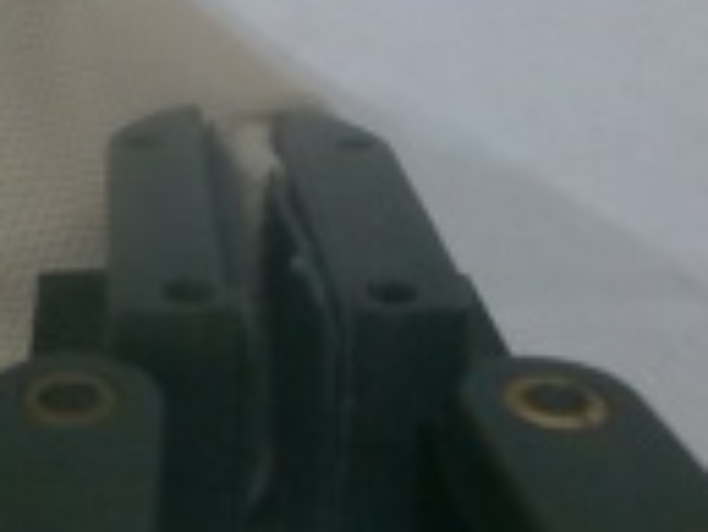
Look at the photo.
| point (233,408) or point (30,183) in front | point (233,408) |
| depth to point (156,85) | 113 mm |
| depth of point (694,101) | 138 mm |
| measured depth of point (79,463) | 64 mm |
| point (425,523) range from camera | 81 mm |
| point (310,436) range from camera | 82 mm |
